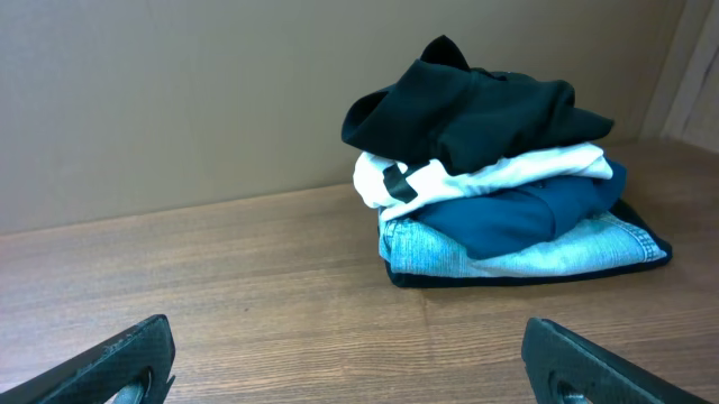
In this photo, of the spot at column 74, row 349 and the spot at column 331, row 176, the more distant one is the spot at column 331, row 176.
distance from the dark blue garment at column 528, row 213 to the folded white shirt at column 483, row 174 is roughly 5.2 cm
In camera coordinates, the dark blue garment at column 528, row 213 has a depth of 32.0 cm.
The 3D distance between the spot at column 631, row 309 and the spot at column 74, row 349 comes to 52.7 cm.
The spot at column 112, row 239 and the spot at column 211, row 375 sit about 37.4 cm from each other.
